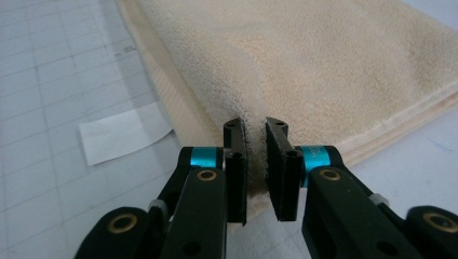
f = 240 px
Q: how big is the label at (121, 138) lengthwise
I need it in cm. Answer in a sentence.
A: In the real world, the longest dimension of the label at (121, 138) is about 4.9 centimetres.
Q: Please report the distance between the lens and the label at (121, 138). I need it in cm. Answer in a sentence.
A: The distance between the lens and the label at (121, 138) is 13.6 centimetres.
Q: Tell me the distance from the viewpoint to the towel at (350, 69). I need it in cm. Answer in a sentence.
A: The z-distance from the camera to the towel at (350, 69) is 15.2 centimetres.
